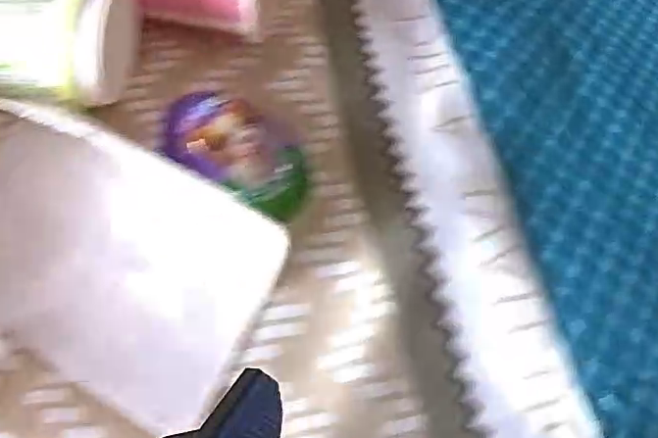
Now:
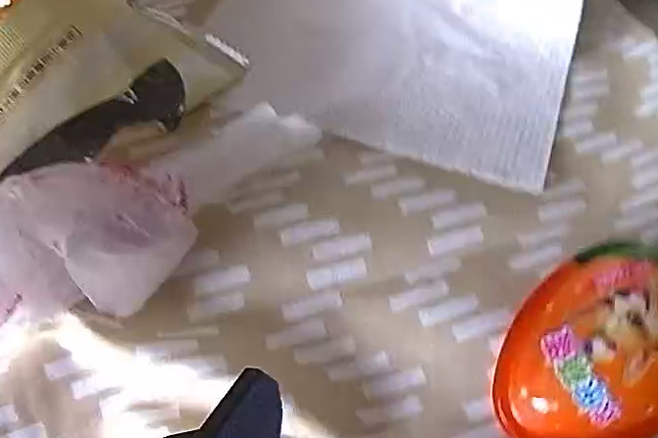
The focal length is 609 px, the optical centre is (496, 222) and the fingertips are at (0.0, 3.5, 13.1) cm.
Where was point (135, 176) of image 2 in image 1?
out of view
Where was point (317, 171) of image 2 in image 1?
[9, 381]
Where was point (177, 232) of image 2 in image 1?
out of view
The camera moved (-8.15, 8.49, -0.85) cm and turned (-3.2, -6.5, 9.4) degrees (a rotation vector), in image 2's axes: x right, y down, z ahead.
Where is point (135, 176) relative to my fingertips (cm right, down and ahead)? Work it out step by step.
In image 1: out of view, so can't triangulate
Depth ≈ 12.8 cm
Right of the camera ≈ -8.7 cm
Down from the camera ≈ -1.1 cm
From the fingertips = (right, down, depth) − fingertips = (-8.7, -1.1, 12.8) − (0.0, 3.5, 13.1) = (-8.7, -4.6, -0.3) cm
Between the fingers? no
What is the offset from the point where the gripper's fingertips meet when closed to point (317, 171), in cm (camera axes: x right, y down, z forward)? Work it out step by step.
In image 1: (9, 381)
Lens distortion: too large to triangulate
Depth ≈ 17.9 cm
Right of the camera ≈ -5.5 cm
Down from the camera ≈ -1.5 cm
From the fingertips = (right, down, depth) − fingertips = (-5.5, -1.5, 17.9) − (0.0, 3.5, 13.1) = (-5.5, -5.0, 4.8) cm
Between the fingers? no
